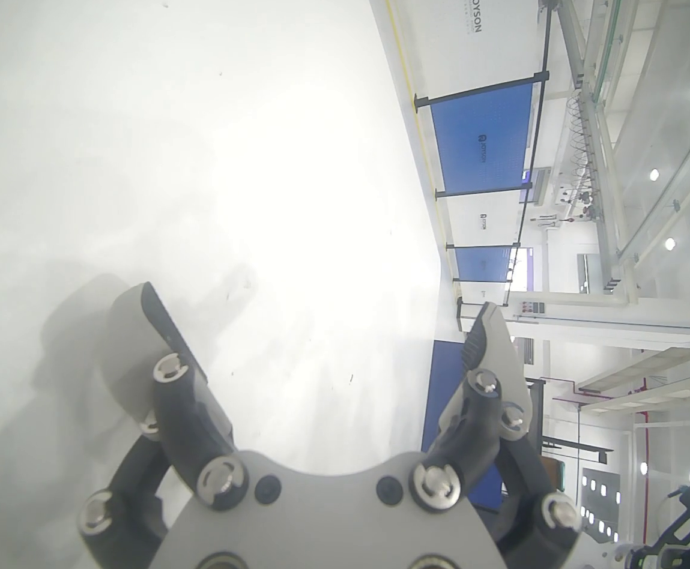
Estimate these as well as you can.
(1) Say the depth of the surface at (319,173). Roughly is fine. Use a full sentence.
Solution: Seen from the camera, the surface at (319,173) lies at a depth of 23 cm.
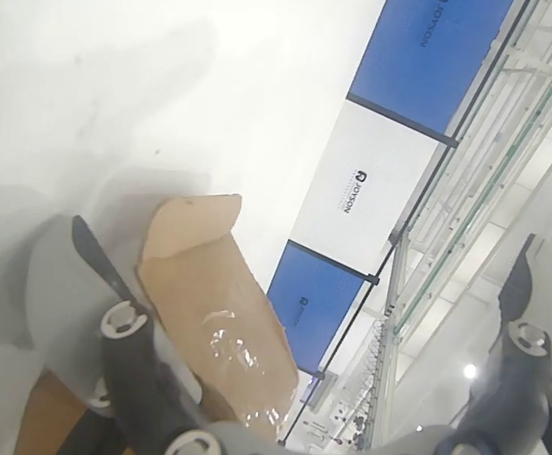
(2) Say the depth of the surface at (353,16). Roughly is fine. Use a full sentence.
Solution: Seen from the camera, the surface at (353,16) lies at a depth of 30 cm.
